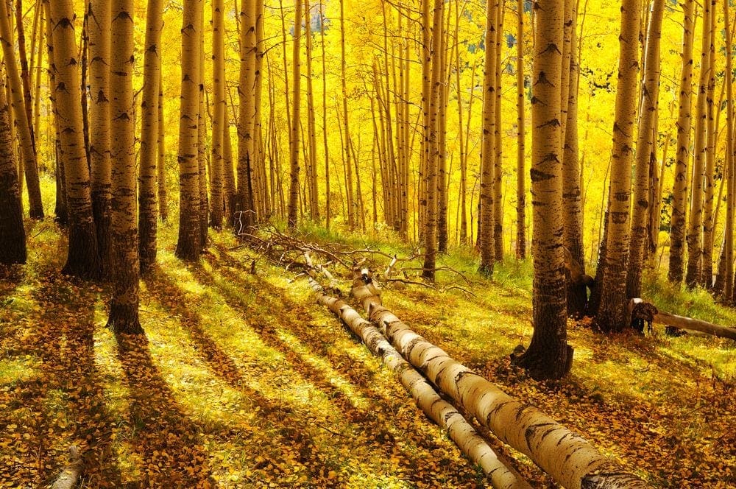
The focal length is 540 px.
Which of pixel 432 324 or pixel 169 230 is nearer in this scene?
pixel 432 324

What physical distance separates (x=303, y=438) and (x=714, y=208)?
70.0 feet

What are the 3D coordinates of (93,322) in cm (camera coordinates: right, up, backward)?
(-283, -81, -553)

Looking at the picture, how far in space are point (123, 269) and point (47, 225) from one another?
4.77m

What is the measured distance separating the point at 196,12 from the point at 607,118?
48.8 feet

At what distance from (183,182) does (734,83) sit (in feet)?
60.8

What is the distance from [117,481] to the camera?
3.30m

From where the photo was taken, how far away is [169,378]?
4.72 metres

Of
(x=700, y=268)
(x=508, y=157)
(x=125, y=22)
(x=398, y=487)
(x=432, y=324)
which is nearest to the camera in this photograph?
(x=398, y=487)

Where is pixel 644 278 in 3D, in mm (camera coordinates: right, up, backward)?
(5382, -666, -10453)

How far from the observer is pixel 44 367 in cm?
446

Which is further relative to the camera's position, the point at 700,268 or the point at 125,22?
the point at 700,268

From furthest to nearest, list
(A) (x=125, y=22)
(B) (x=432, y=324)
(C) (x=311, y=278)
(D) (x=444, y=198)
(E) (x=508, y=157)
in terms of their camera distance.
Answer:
(E) (x=508, y=157) > (D) (x=444, y=198) > (C) (x=311, y=278) > (B) (x=432, y=324) > (A) (x=125, y=22)

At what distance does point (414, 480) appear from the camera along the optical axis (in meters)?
3.78

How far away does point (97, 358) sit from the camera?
15.7ft

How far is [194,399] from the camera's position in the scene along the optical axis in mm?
4445

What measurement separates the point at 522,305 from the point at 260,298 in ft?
14.1

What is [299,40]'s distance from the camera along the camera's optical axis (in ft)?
37.5

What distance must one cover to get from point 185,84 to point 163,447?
582cm

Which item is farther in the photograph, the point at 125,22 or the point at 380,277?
the point at 380,277

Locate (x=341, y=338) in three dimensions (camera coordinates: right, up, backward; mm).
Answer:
(-316, -1135, -6492)

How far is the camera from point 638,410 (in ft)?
16.5

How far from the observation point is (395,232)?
51.6 feet
